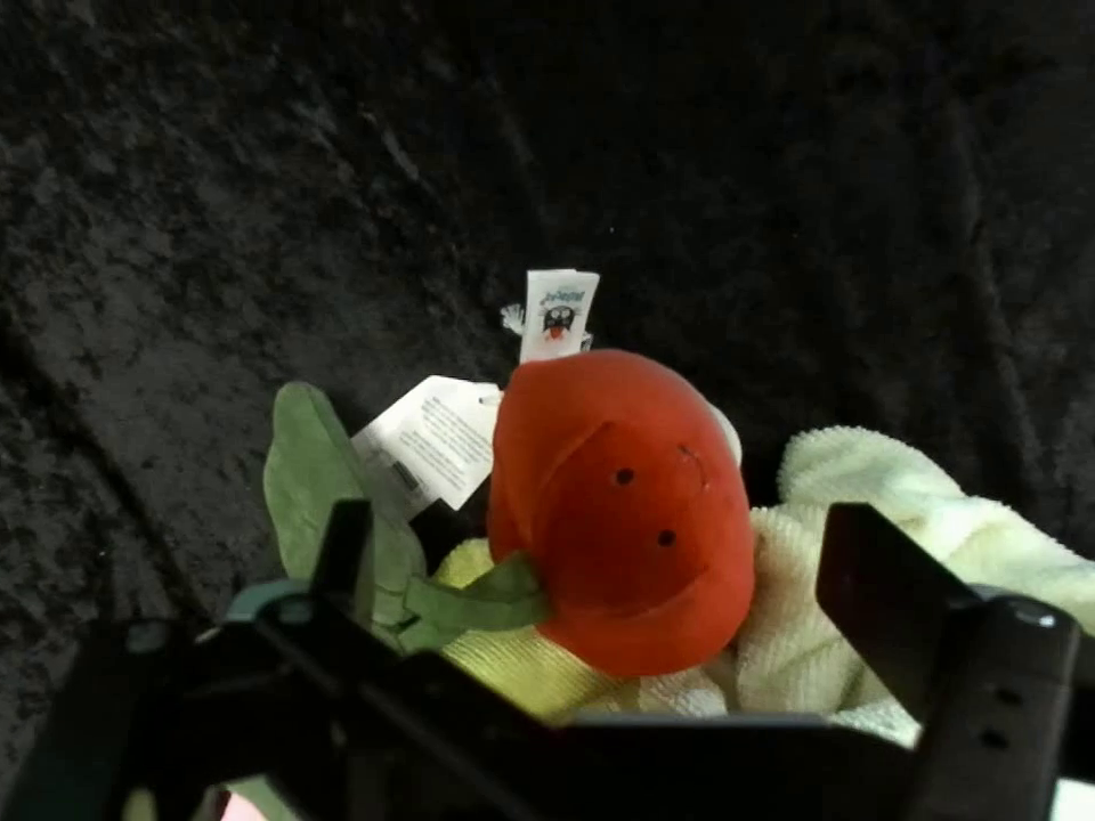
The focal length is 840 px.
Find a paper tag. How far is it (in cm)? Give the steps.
Pixel: (440, 439)
Edges: (406, 392), (478, 488)
Span in pixels = √((478 − 406)² + (488 − 392)²) = 120 px
True span ≈ 3.8 cm
Depth = focal length × true span / span in pixels = 840 × 3.8 / 120 = 26.6 cm
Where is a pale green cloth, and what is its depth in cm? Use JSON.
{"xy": [860, 468], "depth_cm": 23.1}
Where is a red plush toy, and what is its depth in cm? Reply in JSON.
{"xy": [622, 514], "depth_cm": 19.2}
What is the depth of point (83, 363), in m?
0.284
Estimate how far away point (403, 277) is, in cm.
26.5
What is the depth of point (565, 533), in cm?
19.8
